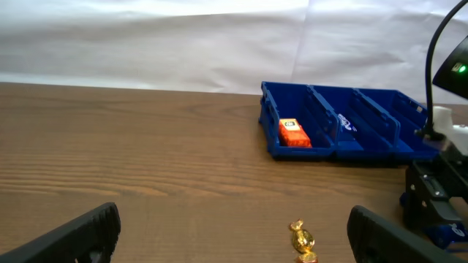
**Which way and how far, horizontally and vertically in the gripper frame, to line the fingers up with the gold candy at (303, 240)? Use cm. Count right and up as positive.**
(7.6, -15.4)

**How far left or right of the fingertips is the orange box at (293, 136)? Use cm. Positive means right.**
8.6

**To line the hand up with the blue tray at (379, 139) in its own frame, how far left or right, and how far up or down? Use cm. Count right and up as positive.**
(23.5, -11.6)

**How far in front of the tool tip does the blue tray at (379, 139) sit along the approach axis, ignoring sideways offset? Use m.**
0.296

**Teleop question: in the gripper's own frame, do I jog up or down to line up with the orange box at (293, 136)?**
down

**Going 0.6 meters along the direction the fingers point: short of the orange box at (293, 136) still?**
no

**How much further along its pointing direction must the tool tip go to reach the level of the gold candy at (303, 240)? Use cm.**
11.8

